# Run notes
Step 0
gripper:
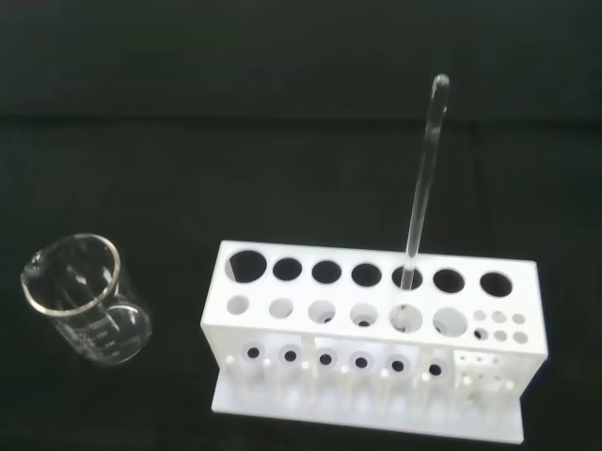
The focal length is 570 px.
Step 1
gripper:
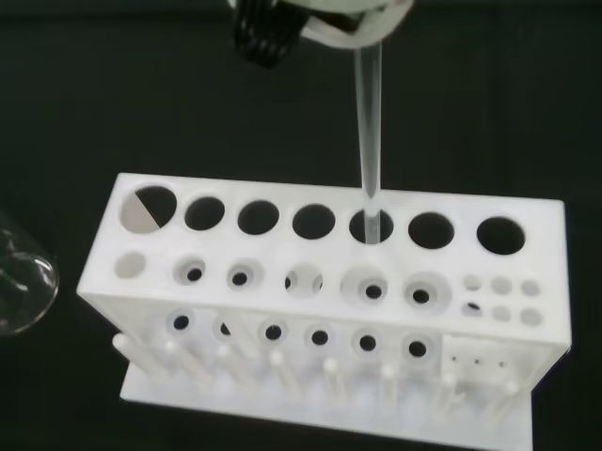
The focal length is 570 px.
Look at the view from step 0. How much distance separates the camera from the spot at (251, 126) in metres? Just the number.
0.633

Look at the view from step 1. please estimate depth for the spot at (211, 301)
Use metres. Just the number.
0.270

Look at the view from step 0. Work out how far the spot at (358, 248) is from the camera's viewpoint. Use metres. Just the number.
0.530

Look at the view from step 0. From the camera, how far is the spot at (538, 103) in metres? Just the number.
0.630

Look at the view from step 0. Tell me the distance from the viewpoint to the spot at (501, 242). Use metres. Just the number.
0.525

